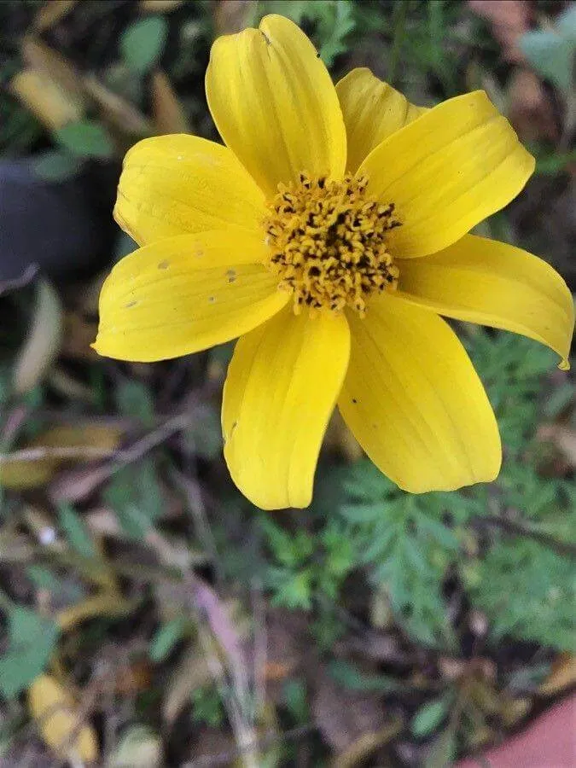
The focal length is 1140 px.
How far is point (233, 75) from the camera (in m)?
0.123
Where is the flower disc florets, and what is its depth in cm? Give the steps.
Position in the image: (331, 243)
Edges: (299, 180), (365, 308)
Span in the image = √((365 − 299)² + (308 − 180)²) = 144 px
True span ≈ 1.5 cm
Distance from the camera = focal length × true span ÷ span in the image = 1140 × 1.5 ÷ 144 = 11.9 cm
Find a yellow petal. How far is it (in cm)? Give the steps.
Position in the image: (282, 405)
Edges: (258, 506), (304, 313)
Span in the image = √((304 − 258)² + (506 − 313)²) = 198 px
True span ≈ 2.1 cm
Distance from the camera = focal length × true span ÷ span in the image = 1140 × 2.1 ÷ 198 = 12.1 cm
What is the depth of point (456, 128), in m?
0.121
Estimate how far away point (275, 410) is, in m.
0.121
